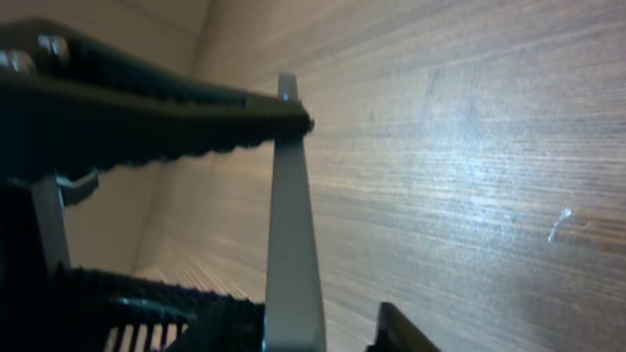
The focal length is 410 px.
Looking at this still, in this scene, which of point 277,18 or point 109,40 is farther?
point 109,40

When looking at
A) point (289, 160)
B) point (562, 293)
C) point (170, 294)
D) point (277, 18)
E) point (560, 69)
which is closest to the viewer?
point (289, 160)

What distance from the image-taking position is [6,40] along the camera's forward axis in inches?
3.36

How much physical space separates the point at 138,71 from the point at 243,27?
0.56 m

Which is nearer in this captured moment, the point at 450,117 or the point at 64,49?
the point at 64,49

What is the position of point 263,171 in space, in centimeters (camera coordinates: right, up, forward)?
(-5.5, 0.5, 45.3)

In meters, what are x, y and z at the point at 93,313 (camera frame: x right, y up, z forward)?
(-0.073, -0.046, 0.134)

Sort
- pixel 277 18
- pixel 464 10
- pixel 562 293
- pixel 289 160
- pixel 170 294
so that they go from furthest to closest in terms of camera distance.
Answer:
pixel 277 18, pixel 464 10, pixel 562 293, pixel 170 294, pixel 289 160

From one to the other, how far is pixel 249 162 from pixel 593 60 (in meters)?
0.36

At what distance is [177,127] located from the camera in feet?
0.28

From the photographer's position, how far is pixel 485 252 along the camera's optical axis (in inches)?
8.98

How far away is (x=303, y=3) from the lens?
485 mm

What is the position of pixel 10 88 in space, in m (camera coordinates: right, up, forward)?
(-0.049, 0.014, 0.065)

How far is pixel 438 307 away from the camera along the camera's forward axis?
24.2 centimetres

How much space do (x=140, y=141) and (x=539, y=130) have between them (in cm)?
21.2

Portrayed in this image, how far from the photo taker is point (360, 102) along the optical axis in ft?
1.15

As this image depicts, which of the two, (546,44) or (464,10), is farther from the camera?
(464,10)

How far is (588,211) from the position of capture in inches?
7.61

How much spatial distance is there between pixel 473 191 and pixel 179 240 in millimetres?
474

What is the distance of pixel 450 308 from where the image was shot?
237 millimetres

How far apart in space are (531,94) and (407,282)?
134mm

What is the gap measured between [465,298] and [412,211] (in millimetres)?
66

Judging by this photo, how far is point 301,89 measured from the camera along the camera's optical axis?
437 millimetres
